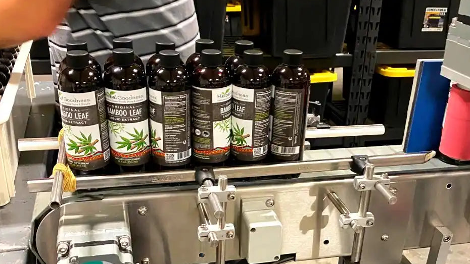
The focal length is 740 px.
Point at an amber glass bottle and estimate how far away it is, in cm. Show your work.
Position in the image: (127, 111)
Endpoints: (122, 48), (132, 171)
Size in the image = sqrt((132 - 122)^2 + (171 - 48)^2) = 123 px
Real size: about 22.1 cm
Depth = focal length * real size / size in the image = 740 * 22.1 / 123 = 133.0 cm
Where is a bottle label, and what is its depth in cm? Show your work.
Position in the image: (84, 129)
Endpoints: (80, 94), (90, 169)
Size in the image = sqrt((90 - 80)^2 + (169 - 94)^2) = 76 px
Real size: about 13.4 cm
Depth = focal length * real size / size in the image = 740 * 13.4 / 76 = 130.5 cm
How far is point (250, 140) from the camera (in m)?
1.394
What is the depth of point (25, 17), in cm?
147.1
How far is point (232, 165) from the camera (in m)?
1.418
